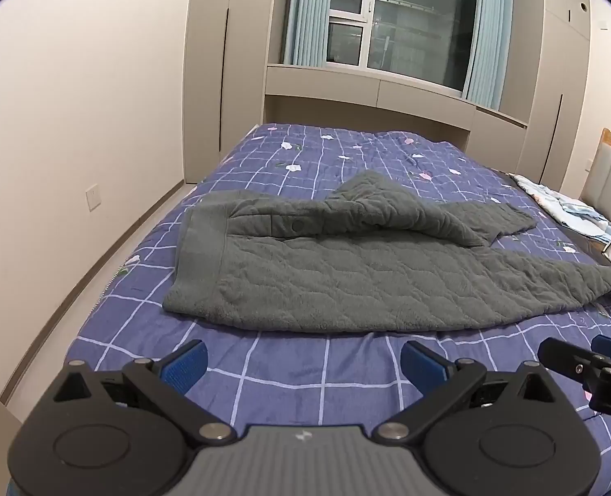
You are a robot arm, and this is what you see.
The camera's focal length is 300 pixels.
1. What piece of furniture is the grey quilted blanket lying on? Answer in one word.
bed
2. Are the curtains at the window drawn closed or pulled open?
pulled open
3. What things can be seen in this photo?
A bed with a purple checked cover, a grey quilt, a window with blue curtains, built-in cabinets, a wall outlet plate and a black gripper.
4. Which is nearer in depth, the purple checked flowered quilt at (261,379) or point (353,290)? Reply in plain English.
When the purple checked flowered quilt at (261,379) and point (353,290) are compared by distance to the camera, the closer is the purple checked flowered quilt at (261,379).
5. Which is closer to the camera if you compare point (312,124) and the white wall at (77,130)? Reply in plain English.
Of point (312,124) and the white wall at (77,130), nearest the camera position is the white wall at (77,130).
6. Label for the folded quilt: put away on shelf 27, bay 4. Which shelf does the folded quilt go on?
shelf 27
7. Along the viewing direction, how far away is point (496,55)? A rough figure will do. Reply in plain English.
The distance from the camera to point (496,55) comes out to 171 cm.
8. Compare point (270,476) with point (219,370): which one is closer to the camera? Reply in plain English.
In the comparison between point (270,476) and point (219,370), the closer to the camera is point (270,476).
